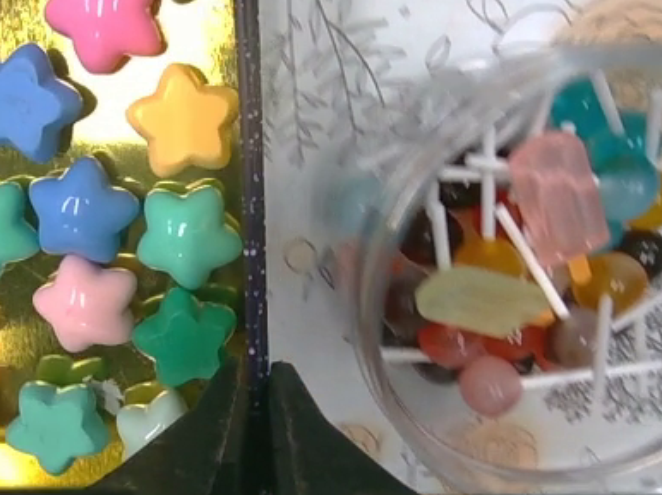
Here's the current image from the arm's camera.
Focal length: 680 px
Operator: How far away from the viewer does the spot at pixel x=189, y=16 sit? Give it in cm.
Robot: 14.0
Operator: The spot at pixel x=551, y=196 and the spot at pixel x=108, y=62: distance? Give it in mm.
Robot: 95
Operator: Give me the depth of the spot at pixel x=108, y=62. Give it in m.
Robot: 0.138
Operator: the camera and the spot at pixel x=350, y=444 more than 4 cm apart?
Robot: yep
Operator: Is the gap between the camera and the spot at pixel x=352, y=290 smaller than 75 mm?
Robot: nope
